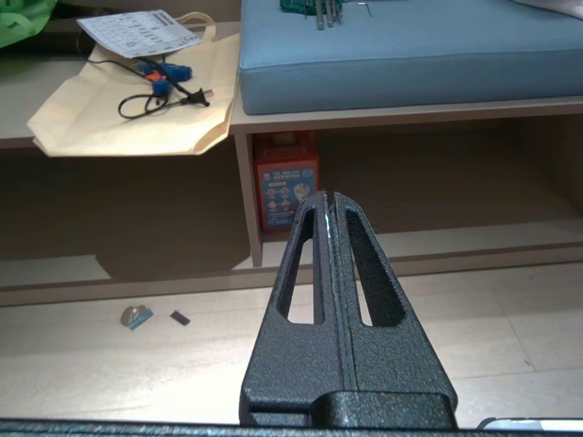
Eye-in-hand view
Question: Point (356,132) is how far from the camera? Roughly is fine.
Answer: About 120 centimeters from the camera.

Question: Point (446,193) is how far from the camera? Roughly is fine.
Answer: About 102 centimeters from the camera.

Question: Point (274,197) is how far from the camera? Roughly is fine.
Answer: About 87 centimeters from the camera.

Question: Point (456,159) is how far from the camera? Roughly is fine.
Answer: About 112 centimeters from the camera.

